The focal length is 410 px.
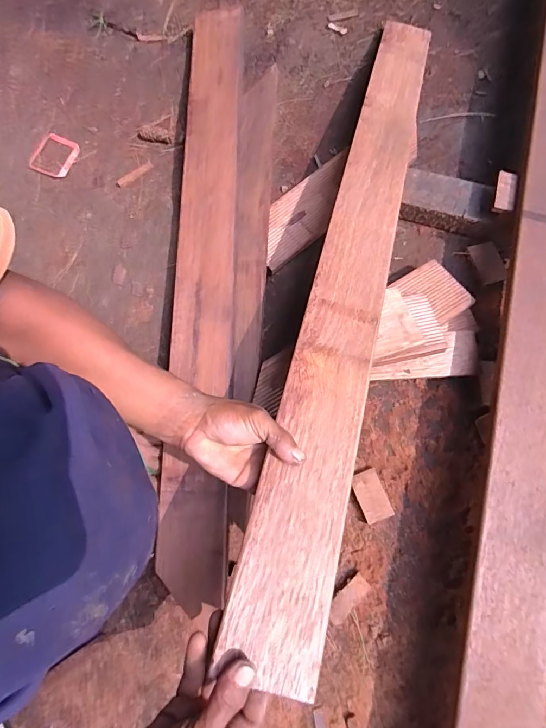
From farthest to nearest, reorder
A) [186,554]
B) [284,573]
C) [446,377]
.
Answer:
1. [446,377]
2. [186,554]
3. [284,573]

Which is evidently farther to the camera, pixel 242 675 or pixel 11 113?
pixel 11 113

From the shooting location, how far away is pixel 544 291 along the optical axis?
0.537 metres

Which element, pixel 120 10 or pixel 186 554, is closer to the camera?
pixel 186 554

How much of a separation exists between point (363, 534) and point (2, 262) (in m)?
0.501

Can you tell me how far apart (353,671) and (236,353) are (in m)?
0.419

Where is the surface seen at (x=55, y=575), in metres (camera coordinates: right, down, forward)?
(-0.080, 0.078, 0.151)

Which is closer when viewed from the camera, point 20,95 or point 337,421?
point 337,421

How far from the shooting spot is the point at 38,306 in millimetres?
379

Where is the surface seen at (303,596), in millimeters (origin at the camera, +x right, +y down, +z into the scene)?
(26, 200, 355)

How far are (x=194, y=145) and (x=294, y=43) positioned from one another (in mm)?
290

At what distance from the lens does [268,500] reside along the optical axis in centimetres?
38.5

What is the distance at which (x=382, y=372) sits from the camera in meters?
0.570

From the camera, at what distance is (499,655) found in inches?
16.99

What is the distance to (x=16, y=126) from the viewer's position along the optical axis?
0.729 m

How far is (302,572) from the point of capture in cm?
36.3

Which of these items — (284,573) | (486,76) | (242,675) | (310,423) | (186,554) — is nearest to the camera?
(242,675)

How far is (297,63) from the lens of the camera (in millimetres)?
737

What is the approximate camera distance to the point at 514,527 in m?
0.463

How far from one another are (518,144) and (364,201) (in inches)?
13.64

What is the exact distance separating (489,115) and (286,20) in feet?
1.335

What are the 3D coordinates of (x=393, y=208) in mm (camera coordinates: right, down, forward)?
(162, -209, 555)

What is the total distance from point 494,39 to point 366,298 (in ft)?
2.139
